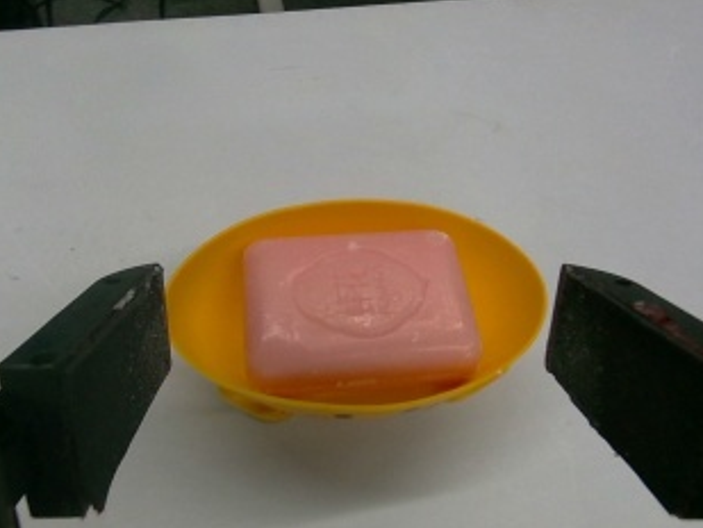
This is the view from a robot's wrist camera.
distance camera to the soap dish seen at (510, 301): 180 mm.
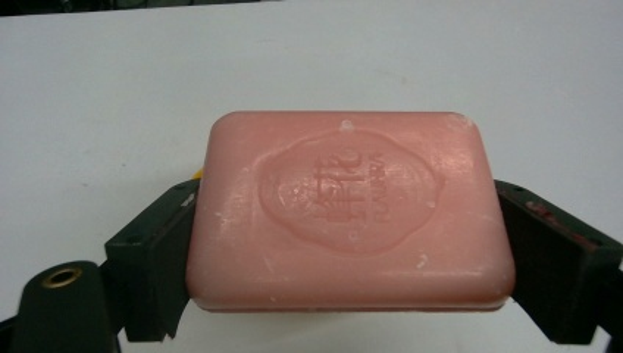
distance camera to the pink soap bar seen at (350, 214): 75 mm.
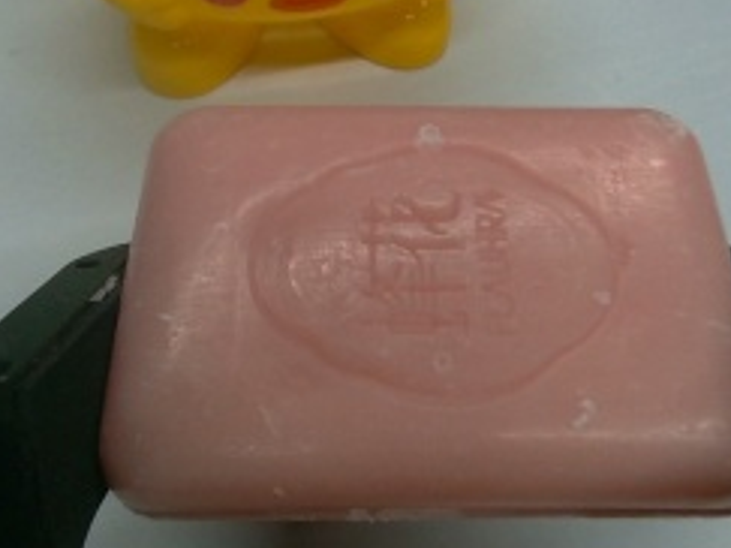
distance camera to the pink soap bar seen at (434, 311): 73 mm.
